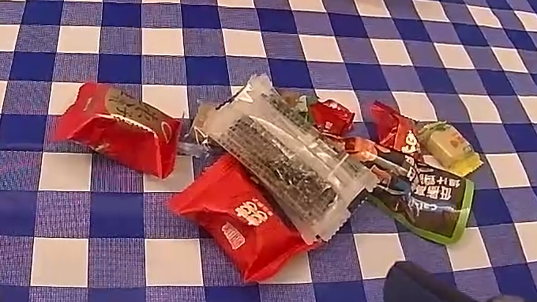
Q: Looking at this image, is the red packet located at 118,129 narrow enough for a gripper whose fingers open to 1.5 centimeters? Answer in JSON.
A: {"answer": false}
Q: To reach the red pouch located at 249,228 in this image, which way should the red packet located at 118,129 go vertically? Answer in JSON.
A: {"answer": "down"}
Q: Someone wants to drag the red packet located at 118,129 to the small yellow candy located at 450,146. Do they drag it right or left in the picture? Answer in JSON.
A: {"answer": "right"}
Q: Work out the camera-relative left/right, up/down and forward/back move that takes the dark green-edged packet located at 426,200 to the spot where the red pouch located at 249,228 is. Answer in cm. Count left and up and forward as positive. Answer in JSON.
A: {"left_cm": 10.4, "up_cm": -0.6, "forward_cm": -3.3}
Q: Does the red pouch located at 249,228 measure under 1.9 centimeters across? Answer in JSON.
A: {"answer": false}
